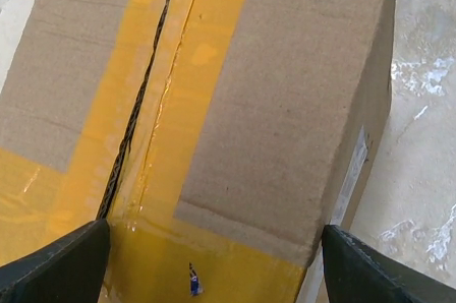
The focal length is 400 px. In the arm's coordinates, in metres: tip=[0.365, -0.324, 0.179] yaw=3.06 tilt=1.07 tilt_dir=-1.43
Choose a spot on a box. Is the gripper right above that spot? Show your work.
Box: pixel (194, 100)
Spot straight below the gripper: (214, 232)
Error right in the image ≈ -0.003 m
Error up in the image ≈ 0.047 m
Image right, in the arm's axes = (cos(yaw), sin(yaw)) = (cos(3.06), sin(3.06)) = (-0.997, 0.082)
Image up, in the arm's axes = (-sin(yaw), cos(yaw)) = (-0.082, -0.997)
Move = error right * image right + error up * image up = -0.003 * (-0.997, 0.082) + 0.047 * (-0.082, -0.997) = (-0.001, -0.047) m
New position = tip + move = (0.365, -0.324) + (-0.001, -0.047) = (0.364, -0.371) m
Length of the move = sqrt((-0.001)^2 + (-0.047)^2) = 0.047 m
Lined up (within 0.02 m)? 0.047 >= 0.02, so no
